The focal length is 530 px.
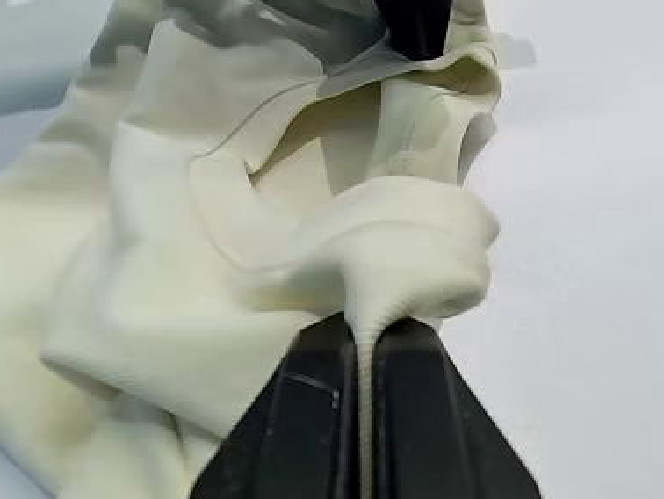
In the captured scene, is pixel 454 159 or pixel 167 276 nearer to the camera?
pixel 167 276

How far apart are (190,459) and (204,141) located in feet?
0.375

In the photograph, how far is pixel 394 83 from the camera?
0.193 meters

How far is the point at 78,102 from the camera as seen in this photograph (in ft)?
0.685

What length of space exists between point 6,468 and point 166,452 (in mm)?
78

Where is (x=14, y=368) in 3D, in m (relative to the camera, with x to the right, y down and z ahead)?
(-0.087, 0.033, 0.153)

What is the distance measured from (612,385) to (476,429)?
0.378 feet

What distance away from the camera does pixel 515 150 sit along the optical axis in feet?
0.650

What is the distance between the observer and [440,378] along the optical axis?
2.67 inches

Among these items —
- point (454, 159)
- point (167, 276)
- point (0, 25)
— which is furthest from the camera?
point (0, 25)

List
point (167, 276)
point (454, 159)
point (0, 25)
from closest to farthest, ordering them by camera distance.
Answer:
point (167, 276)
point (454, 159)
point (0, 25)

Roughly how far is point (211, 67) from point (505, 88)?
112 mm

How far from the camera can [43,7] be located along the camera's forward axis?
274 millimetres

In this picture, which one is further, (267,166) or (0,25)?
(0,25)

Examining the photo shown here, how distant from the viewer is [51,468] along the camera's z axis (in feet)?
0.462

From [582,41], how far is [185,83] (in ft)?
0.521

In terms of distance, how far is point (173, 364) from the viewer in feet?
0.372

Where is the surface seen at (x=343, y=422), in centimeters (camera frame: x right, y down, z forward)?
(0.1, 2.1, 6.5)

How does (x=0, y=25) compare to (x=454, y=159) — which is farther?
(x=0, y=25)

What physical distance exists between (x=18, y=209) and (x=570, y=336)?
7.31 inches

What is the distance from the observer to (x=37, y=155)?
200 mm

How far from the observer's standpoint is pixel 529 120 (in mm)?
204

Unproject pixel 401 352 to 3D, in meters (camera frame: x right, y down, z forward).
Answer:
(0.010, 0.014, 0.073)
